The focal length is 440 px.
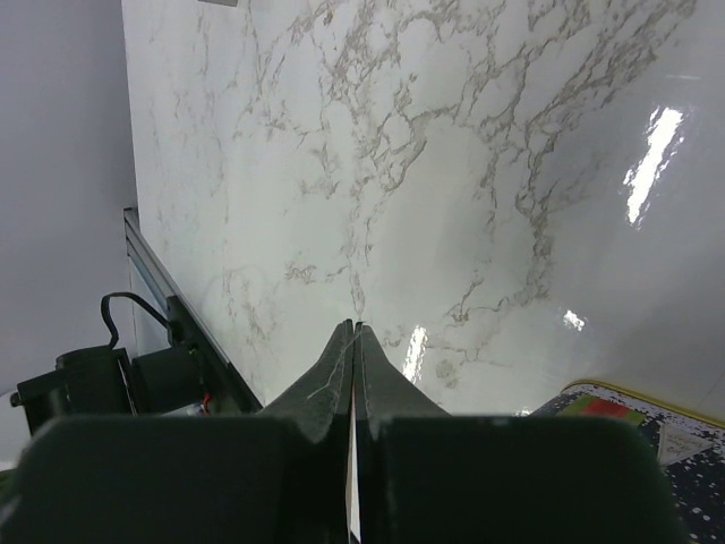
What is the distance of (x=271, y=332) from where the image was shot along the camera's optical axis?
335 millimetres

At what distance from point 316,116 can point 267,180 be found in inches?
2.80

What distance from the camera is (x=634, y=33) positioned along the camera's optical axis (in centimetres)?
11.8

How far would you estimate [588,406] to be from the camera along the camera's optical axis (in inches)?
5.24

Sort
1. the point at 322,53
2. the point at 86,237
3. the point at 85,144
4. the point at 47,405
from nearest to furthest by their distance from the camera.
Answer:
1. the point at 322,53
2. the point at 47,405
3. the point at 85,144
4. the point at 86,237

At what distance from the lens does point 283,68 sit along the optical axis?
253 millimetres

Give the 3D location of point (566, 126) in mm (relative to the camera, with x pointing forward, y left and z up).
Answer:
(137, -64, 46)

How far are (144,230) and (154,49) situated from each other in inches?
9.58

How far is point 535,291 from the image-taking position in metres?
0.16

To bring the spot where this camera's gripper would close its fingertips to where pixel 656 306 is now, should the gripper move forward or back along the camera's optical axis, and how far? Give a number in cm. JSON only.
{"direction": "back", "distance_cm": 2.2}

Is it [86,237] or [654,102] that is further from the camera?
[86,237]

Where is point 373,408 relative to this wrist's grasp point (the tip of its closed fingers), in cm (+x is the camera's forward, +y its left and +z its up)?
(-7.0, -0.4, -0.3)

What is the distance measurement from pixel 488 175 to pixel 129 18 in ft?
1.54

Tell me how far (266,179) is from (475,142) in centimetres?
16.8

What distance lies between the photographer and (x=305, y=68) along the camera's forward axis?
9.34 inches

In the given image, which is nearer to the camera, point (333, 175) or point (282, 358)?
point (333, 175)

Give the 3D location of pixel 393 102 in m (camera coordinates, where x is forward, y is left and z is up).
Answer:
(0.192, -0.014, 0.074)

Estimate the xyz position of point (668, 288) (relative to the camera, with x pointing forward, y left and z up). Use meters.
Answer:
(0.124, -0.087, -0.004)

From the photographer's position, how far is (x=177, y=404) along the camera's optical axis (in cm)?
43.1

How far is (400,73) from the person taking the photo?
18.6 centimetres

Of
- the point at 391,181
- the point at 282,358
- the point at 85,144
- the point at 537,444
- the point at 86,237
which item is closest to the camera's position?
the point at 537,444

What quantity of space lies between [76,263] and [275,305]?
483 mm

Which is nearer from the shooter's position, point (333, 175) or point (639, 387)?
point (639, 387)

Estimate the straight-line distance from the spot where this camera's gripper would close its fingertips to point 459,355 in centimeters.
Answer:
6.3

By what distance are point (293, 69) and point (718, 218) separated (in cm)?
21.0

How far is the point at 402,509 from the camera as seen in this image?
31 millimetres

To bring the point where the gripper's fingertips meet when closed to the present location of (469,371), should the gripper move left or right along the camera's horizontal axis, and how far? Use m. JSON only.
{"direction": "right", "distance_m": 0.048}
